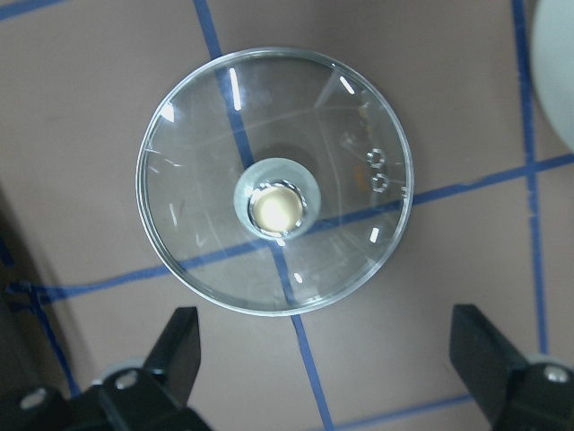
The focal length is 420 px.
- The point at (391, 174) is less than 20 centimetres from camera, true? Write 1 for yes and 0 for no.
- 0
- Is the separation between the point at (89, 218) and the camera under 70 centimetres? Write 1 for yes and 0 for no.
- 1
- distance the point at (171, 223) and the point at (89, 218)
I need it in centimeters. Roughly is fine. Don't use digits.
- Seven centimetres.
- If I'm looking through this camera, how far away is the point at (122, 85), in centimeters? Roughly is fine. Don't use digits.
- Thirty-four centimetres.
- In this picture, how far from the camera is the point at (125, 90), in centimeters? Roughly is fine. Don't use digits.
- Thirty-four centimetres.
